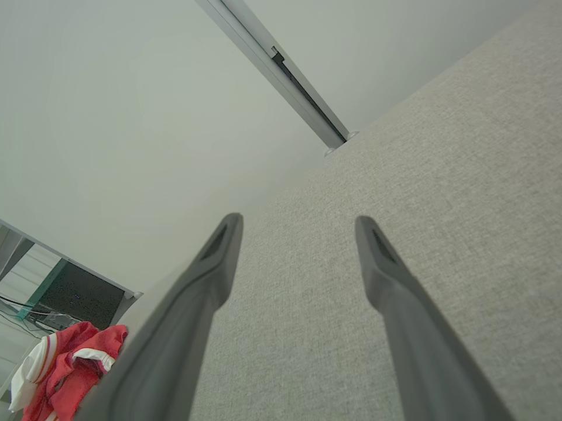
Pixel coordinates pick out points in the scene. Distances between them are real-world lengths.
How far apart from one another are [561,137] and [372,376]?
18.8cm

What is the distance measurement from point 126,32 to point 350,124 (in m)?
0.508

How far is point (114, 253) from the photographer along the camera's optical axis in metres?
1.036

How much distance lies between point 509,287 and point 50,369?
1.936ft

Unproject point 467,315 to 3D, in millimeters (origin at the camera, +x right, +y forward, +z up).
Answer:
(97, 141, -55)

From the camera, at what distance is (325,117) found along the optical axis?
67.0cm

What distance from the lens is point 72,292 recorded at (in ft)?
6.657

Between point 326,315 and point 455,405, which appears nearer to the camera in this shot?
point 455,405

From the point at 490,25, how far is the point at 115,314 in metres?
2.578

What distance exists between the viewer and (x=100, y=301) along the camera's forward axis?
83.76 inches

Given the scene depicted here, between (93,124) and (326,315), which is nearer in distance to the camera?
(326,315)

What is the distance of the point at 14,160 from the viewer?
32.51 inches

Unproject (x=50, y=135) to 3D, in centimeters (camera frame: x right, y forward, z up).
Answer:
(-59.5, 76.4, 19.4)

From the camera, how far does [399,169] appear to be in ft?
0.838

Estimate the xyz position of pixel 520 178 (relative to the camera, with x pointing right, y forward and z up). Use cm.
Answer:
(14.9, 16.4, 2.0)

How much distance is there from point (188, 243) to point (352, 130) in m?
0.634

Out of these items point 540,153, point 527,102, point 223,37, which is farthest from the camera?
point 223,37

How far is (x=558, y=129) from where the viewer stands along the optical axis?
0.166 metres

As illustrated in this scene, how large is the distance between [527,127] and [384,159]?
12.2 centimetres

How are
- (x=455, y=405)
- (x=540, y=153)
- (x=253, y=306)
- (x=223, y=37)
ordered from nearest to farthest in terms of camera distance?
(x=455, y=405)
(x=540, y=153)
(x=253, y=306)
(x=223, y=37)

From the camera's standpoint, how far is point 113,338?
496 millimetres

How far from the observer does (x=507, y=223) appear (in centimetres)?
15.4

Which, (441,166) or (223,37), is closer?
(441,166)
